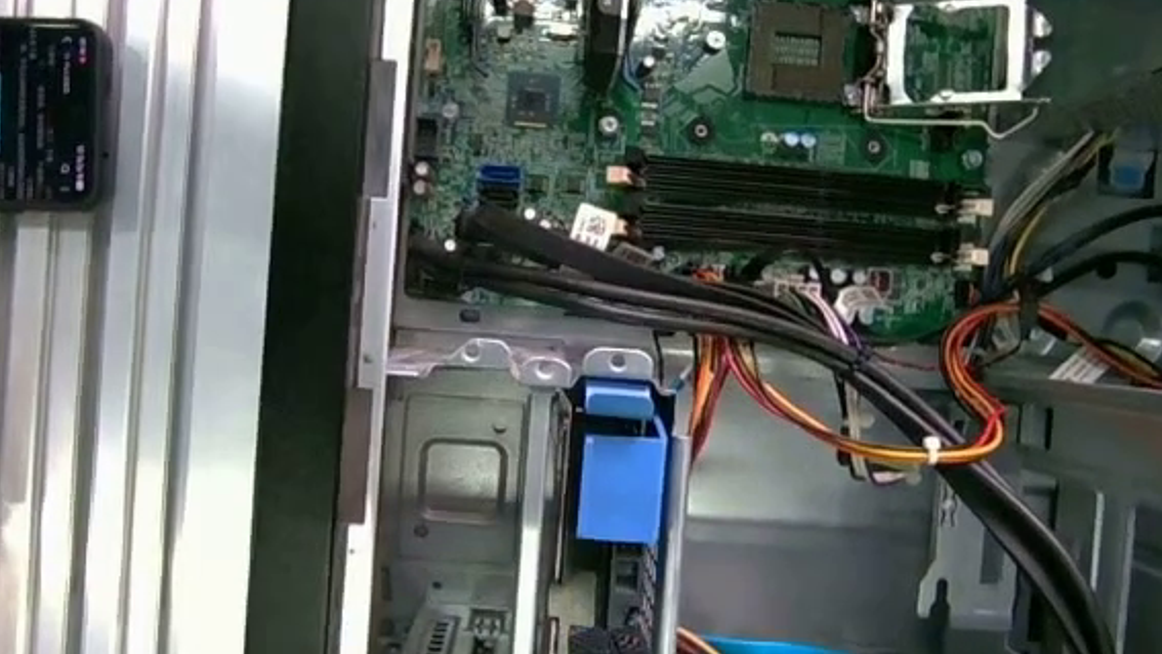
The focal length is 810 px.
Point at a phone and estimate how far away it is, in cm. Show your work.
Position in the image: (5, 111)
Endpoints: (6, 207), (10, 18)
Size in pixels = √((10 - 6)² + (207 - 18)²) = 189 px
Real size ≈ 7.8 cm
Depth = focal length · real size / size in pixels = 810 · 7.8 / 189 = 33.4 cm
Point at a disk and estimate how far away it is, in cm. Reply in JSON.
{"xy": [624, 464], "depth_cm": 20.2}
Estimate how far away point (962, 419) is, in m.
0.34
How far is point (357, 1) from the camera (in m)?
0.18
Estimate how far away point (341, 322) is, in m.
0.18
